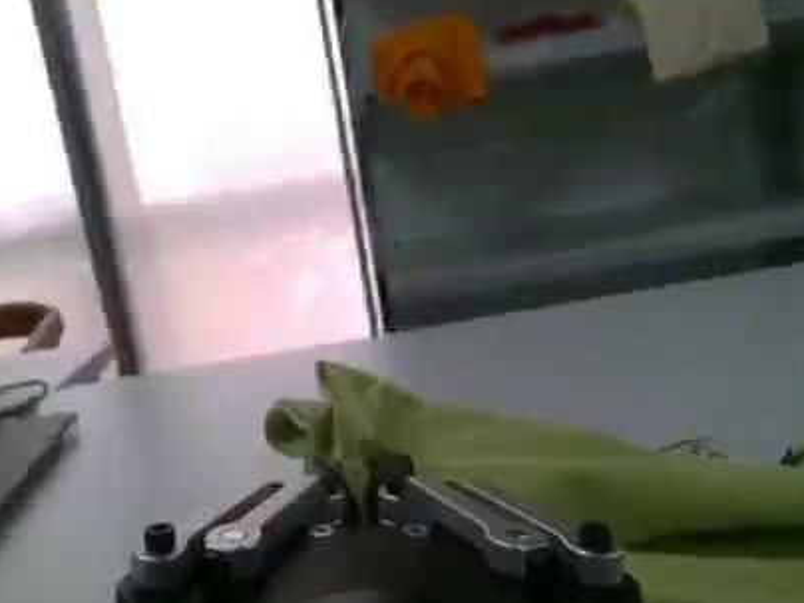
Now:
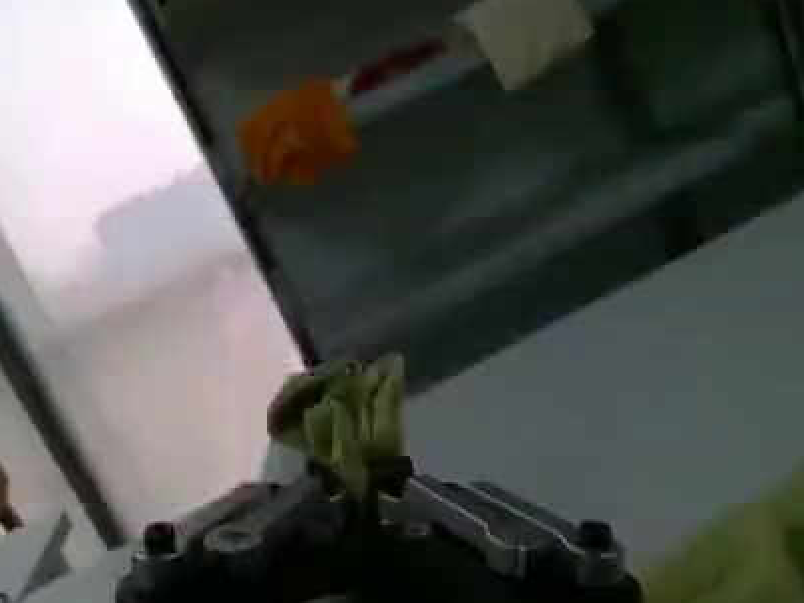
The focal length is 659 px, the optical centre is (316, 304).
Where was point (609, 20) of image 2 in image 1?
[787, 50]
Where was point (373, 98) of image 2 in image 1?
[515, 52]
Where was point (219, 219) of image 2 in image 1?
[326, 145]
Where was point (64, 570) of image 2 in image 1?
[95, 379]
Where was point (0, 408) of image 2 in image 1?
[74, 264]
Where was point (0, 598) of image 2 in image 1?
[40, 383]
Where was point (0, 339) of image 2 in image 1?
[92, 199]
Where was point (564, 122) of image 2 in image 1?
[703, 142]
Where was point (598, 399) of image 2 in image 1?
[662, 350]
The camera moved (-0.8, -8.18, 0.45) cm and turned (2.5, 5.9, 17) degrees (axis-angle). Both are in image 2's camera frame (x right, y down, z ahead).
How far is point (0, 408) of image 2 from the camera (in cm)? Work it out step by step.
Match in image 1: (74, 264)
Lens distortion: small
Corrected for the turn = (74, 264) rotated by (-2.5, -5.9, -17) degrees = (-2, 377)
Shift in y = 377 − 408 = -31 px
Pixels from centre = 377 − 304 = 73 px
Depth = (focal length × move down − pixels from centre × move ahead) ÷ shift = (659 × (-8.18) − 73 × 0.45) ÷ (-31) = (-5390.62 − 32.85) ÷ (-31) = -5423.47 ÷ (-31) = 175.0 cm
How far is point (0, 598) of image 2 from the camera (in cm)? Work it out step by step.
Match in image 1: (40, 383)
Lens distortion: small
Corrected for the turn = (40, 383) rotated by (-2.5, -5.9, -17) degrees = (-3, 509)
Shift in y = 509 − 598 = -89 px
Pixels from centre = 509 − 304 = 205 px
Depth = (focal length × move down − pixels from centre × move ahead) ÷ shift = (659 × (-8.18) − 205 × 0.45) ÷ (-89) = (-5390.62 − 92.25) ÷ (-89) = -5482.87 ÷ (-89) = 61.6 cm
